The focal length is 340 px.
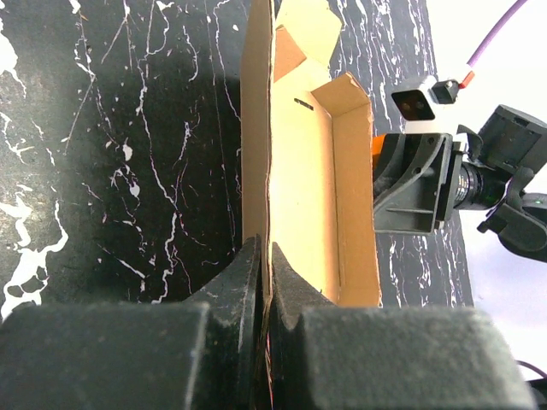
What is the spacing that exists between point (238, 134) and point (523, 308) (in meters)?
0.70

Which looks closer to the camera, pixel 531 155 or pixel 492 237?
pixel 531 155

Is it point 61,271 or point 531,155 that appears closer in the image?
point 61,271

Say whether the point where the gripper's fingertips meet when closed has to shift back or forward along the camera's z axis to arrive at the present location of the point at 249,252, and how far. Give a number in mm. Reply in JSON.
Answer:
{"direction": "back", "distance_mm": 24}

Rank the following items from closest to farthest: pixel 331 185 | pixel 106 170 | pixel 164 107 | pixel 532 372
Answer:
1. pixel 106 170
2. pixel 164 107
3. pixel 331 185
4. pixel 532 372

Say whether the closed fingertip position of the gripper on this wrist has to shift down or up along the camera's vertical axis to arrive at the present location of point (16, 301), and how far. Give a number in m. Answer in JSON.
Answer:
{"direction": "down", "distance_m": 0.023}

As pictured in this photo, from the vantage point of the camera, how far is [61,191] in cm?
16.4

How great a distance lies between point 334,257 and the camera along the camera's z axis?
0.31 meters

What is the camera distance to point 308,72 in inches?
12.73

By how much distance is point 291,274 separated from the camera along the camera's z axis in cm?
10.1

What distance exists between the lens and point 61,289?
6.23 inches

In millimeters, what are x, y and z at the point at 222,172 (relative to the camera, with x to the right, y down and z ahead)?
(-32, -24, 239)

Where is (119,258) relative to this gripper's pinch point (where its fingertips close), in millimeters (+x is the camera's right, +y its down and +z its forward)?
(-78, 9, 30)

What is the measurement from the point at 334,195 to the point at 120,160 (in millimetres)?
200

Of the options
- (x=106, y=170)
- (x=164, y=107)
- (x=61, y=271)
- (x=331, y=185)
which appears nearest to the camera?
(x=61, y=271)

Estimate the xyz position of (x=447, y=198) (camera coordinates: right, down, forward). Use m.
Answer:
(0.177, -0.009, 0.327)

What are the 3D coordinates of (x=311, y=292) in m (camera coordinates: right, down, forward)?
(0.011, 0.022, 0.087)

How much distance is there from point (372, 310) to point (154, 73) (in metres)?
0.22

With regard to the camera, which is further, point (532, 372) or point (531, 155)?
point (532, 372)

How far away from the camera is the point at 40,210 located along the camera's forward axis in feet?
0.51

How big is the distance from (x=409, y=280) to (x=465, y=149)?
203 millimetres

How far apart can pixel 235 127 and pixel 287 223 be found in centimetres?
8.6

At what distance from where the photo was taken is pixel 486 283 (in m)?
0.68

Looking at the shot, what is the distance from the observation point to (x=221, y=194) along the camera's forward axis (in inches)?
9.31

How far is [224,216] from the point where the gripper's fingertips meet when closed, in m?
0.09

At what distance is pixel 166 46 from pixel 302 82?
0.457 feet

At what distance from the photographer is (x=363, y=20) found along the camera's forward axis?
1.473ft
